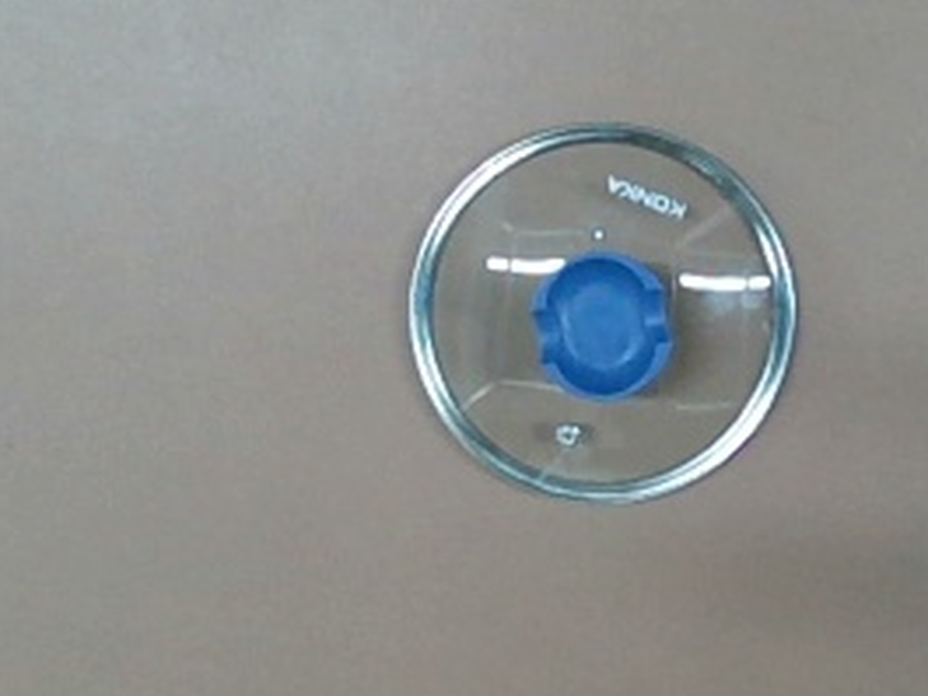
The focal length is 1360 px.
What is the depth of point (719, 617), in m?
0.64
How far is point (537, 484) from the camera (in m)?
0.63
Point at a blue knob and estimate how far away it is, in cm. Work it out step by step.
Pixel: (604, 313)
Edge pixels: (592, 257), (615, 395)
Size in pixels = √((615 − 592)² + (395 − 257)²) = 140 px
True size ≈ 5.8 cm
Distance from the camera = focal length × true size ÷ size in pixels = 1360 × 5.8 ÷ 140 = 56.3 cm
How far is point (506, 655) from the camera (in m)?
0.64
